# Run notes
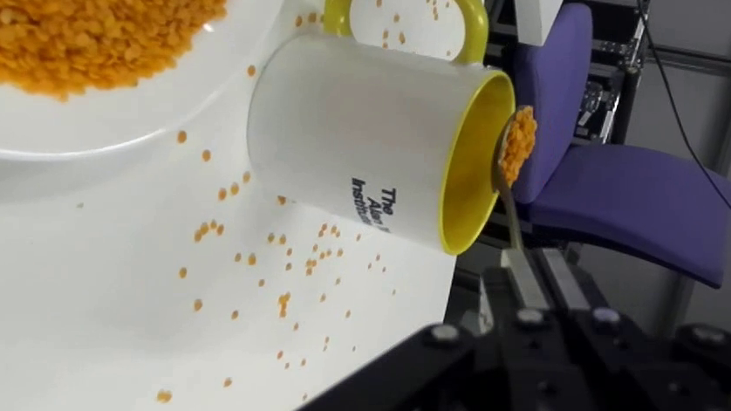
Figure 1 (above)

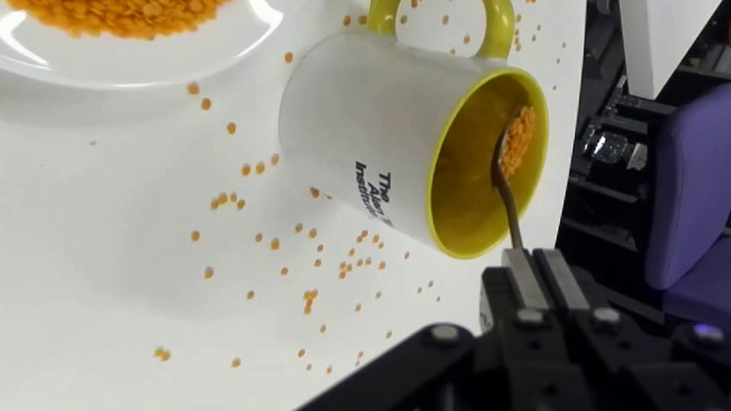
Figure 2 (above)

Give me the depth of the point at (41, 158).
The distance between the lens and the point at (41, 158) is 217 mm.
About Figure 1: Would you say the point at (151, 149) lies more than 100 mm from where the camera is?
Yes.
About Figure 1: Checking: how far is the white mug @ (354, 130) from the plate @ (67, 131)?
From the white mug @ (354, 130) to the plate @ (67, 131) it is 102 mm.
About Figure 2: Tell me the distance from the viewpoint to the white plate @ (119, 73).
From the lens, the white plate @ (119, 73) is about 209 mm away.
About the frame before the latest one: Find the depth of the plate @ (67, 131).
The plate @ (67, 131) lies at roughly 175 mm from the camera.
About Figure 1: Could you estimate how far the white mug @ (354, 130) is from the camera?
The estimated depth of the white mug @ (354, 130) from the camera is 239 mm.
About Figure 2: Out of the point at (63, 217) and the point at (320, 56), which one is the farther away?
In terms of distance to the camera, between the point at (63, 217) and the point at (320, 56) the larger belongs to the point at (320, 56).
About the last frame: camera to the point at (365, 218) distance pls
The scene depth at the point at (365, 218) is 344 mm.
